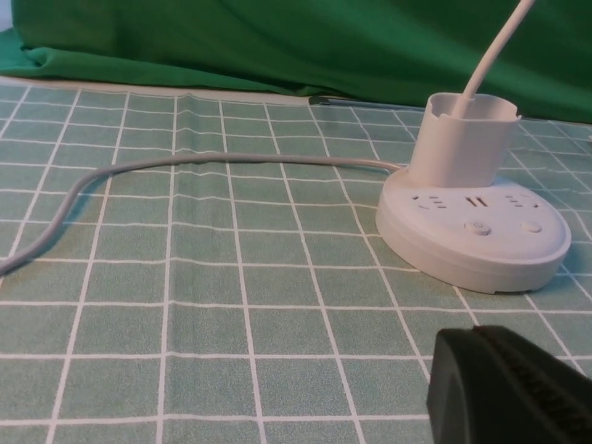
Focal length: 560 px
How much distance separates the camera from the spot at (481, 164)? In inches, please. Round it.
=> Roughly 16 in from the viewpoint.
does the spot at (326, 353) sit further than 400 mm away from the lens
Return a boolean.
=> False
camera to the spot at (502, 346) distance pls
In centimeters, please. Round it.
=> Approximately 11 cm.
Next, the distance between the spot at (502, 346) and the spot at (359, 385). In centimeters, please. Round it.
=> roughly 18 cm
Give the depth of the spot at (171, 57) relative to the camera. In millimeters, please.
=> Roughly 564 mm from the viewpoint.
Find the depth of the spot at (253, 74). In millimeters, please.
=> Maybe 580 mm.
